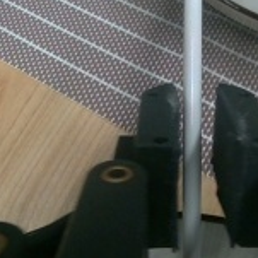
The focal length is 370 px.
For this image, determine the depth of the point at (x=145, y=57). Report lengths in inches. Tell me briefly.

Maybe 6.0 inches.

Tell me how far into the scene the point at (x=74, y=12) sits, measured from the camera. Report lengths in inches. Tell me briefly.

Roughly 6.5 inches from the viewpoint.

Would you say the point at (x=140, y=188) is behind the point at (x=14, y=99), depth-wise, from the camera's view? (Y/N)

N

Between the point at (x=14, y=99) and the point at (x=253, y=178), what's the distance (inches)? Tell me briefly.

4.4 inches

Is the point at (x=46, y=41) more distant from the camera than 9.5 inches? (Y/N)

N

